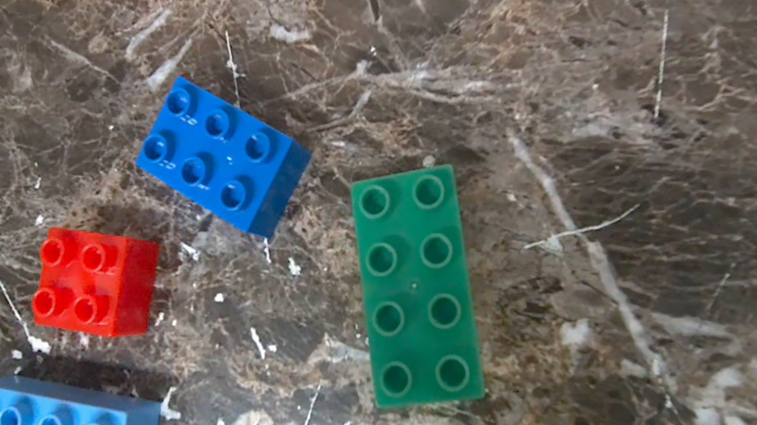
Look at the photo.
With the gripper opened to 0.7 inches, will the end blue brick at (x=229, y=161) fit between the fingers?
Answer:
no
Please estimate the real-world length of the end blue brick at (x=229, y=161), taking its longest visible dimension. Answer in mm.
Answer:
52 millimeters
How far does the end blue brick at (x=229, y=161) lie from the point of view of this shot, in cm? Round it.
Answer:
18 centimeters
